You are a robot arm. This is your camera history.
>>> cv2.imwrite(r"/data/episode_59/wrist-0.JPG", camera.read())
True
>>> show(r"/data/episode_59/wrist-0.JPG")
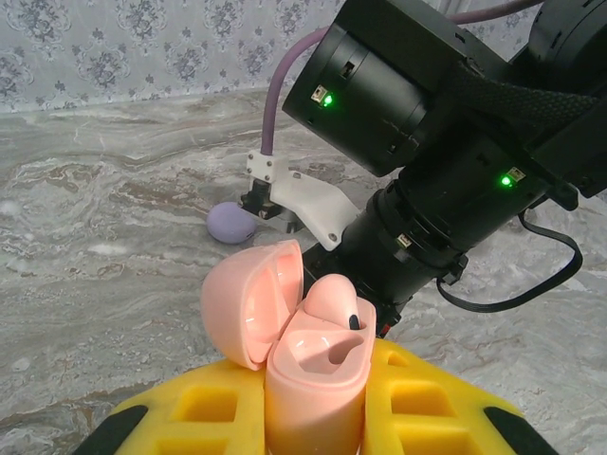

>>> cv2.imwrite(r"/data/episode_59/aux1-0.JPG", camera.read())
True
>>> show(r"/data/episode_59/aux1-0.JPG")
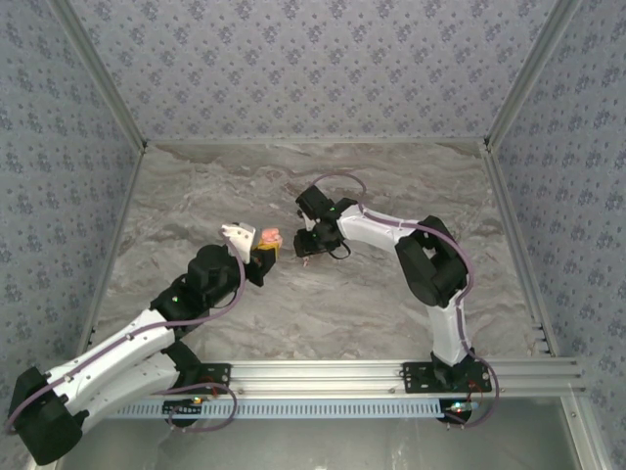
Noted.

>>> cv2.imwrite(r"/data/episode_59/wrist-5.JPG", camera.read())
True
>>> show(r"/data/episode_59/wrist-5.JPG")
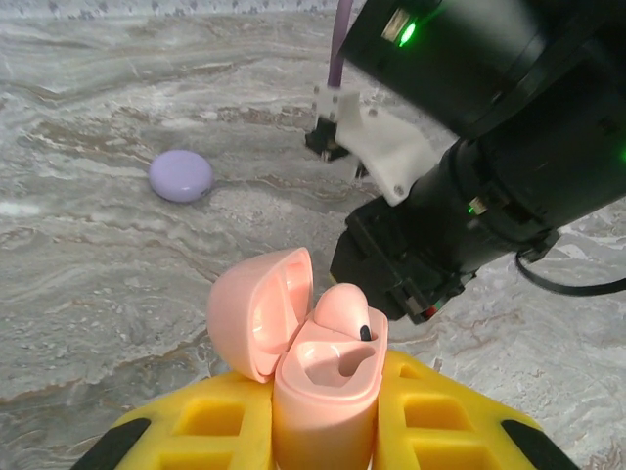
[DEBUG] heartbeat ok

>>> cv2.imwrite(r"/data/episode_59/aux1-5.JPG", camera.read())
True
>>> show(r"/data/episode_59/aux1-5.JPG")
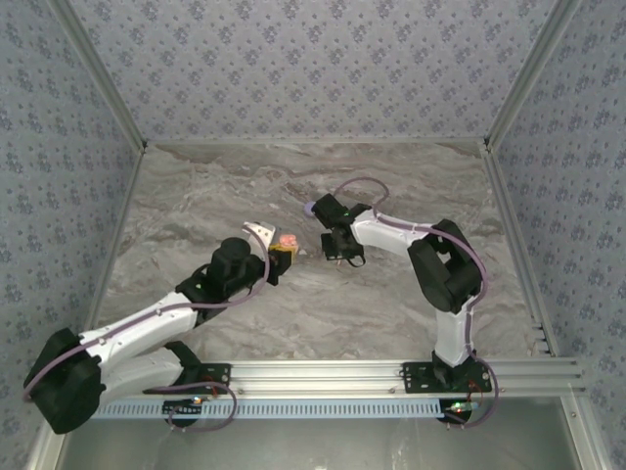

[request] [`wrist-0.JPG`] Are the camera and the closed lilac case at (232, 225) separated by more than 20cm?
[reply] Yes
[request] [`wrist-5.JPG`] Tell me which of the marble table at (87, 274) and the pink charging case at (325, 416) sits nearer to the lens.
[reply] pink charging case
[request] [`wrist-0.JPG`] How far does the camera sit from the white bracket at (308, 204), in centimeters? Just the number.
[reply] 23.1
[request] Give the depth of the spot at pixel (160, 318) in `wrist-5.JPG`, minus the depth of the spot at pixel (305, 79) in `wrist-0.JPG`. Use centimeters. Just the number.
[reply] 9.5
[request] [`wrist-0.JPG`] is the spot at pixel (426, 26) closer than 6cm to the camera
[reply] No
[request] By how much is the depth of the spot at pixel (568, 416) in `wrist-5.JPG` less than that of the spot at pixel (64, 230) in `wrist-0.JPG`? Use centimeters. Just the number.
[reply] 6.8
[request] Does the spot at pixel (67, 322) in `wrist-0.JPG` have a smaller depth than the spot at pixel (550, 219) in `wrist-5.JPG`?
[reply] No
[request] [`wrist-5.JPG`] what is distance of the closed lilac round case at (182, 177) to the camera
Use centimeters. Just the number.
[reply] 30.4
